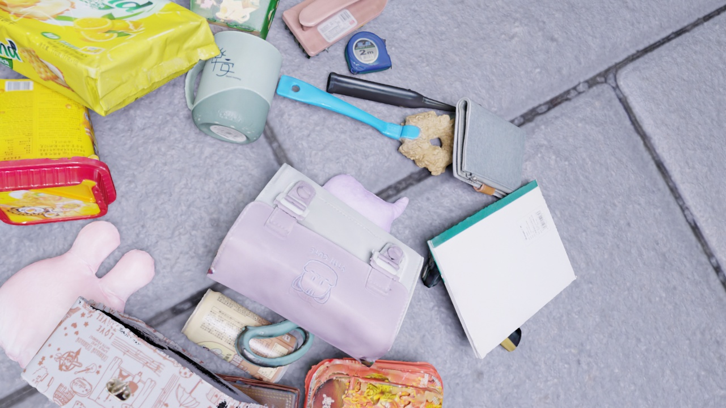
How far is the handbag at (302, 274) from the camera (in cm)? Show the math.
Edges: (235, 219), (405, 314)
Actual size across the view ≈ 20.9 cm
Size in the image = √((405 − 235)² + (314 − 219)²) = 195 px
Focal length ≈ 520 px
Distance = focal length × actual size ÷ size in the image = 520 × 20.9 ÷ 195 = 55.7 cm
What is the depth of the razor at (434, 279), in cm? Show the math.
Edges: (423, 266), (518, 345)
Actual size across the view ≈ 15.4 cm
Size in the image = √((518 − 423)² + (345 − 266)²) = 124 px
Distance = focal length × actual size ÷ size in the image = 520 × 15.4 ÷ 124 = 64.6 cm
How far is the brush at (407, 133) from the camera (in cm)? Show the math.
Edges: (283, 74), (451, 161)
Actual size across the view ≈ 23.5 cm
Size in the image = √((451 − 283)² + (161 − 74)²) = 189 px
Distance = focal length × actual size ÷ size in the image = 520 × 23.5 ÷ 189 = 64.7 cm
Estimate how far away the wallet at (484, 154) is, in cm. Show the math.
Edges: (462, 98), (502, 197)
Actual size across the view ≈ 13.7 cm
Size in the image = √((502 − 462)² + (197 − 98)²) = 107 px
Distance = focal length × actual size ÷ size in the image = 520 × 13.7 ÷ 107 = 66.6 cm
